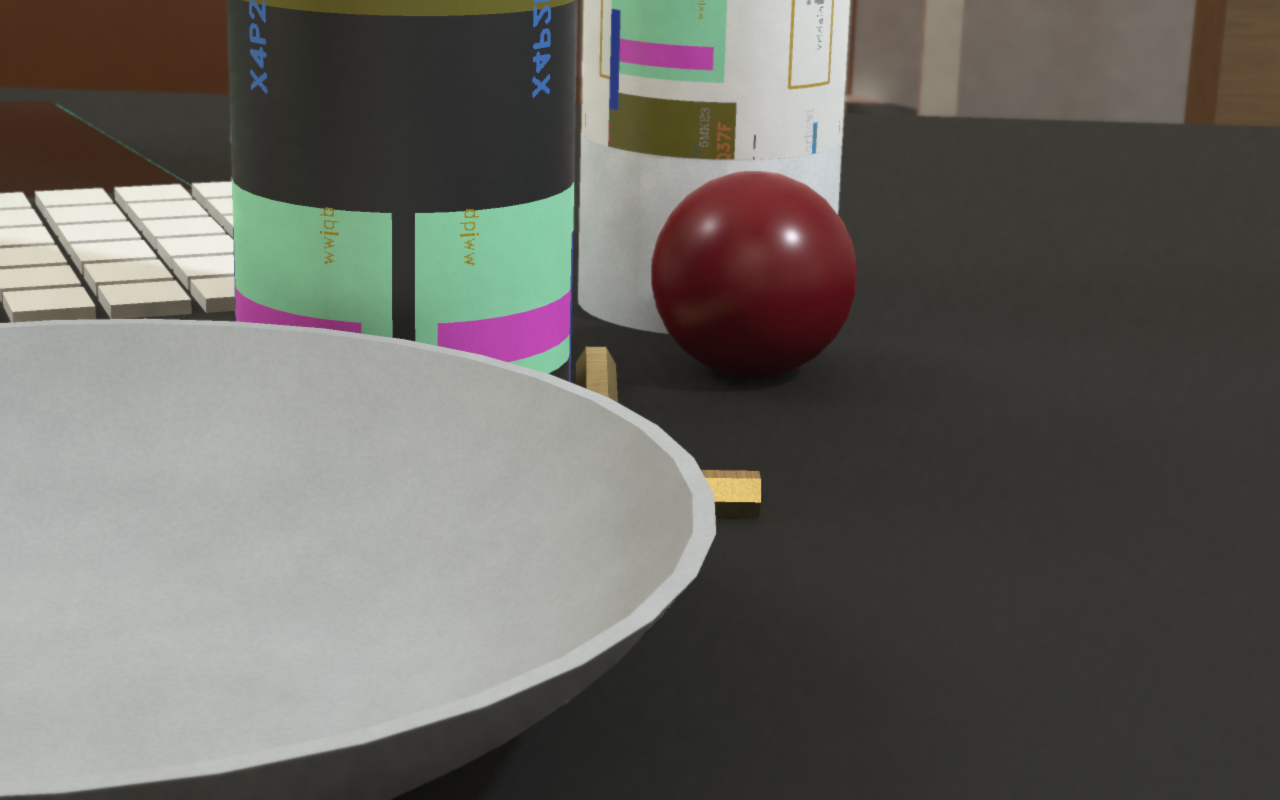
<question>Say the depth of the ball located at (753, 274).
a: 45.0 centimeters
b: 22.8 centimeters
c: 175.4 centimeters
d: 88.9 centimeters</question>
<answer>a</answer>
<question>What's the straight distance from the point at (805, 341) over to the ball located at (753, 274)?
a: 1.9 centimeters
b: 4.1 centimeters</question>
<answer>a</answer>
<question>I want to know how far the point at (41, 71) is from the camera.
a: 381.0 centimeters
b: 1962.8 centimeters
c: 658.0 centimeters
d: 1136.4 centimeters</question>
<answer>a</answer>
<question>Give me the difference in range between the point at (906, 147) and the point at (805, 341), the first being farther.
a: 78.5 centimeters
b: 45.8 centimeters
c: 26.8 centimeters
d: 134.5 centimeters</question>
<answer>c</answer>
<question>How far away does the point at (730, 3) sit from the point where this was shot?
a: 71.3 centimeters
b: 48.3 centimeters</question>
<answer>b</answer>
